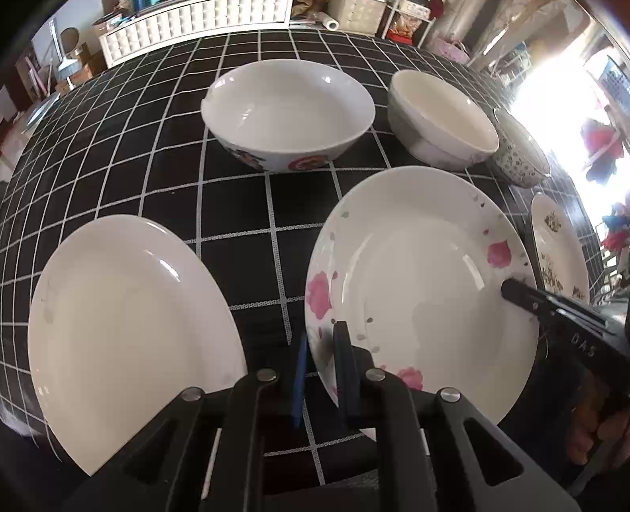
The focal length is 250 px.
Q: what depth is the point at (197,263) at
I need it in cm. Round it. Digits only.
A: 11
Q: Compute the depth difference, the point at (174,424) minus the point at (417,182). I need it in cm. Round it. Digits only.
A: -10
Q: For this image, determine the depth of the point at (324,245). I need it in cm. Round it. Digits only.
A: 13
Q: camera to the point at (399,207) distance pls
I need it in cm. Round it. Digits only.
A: 16
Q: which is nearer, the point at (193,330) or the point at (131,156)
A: point at (193,330)
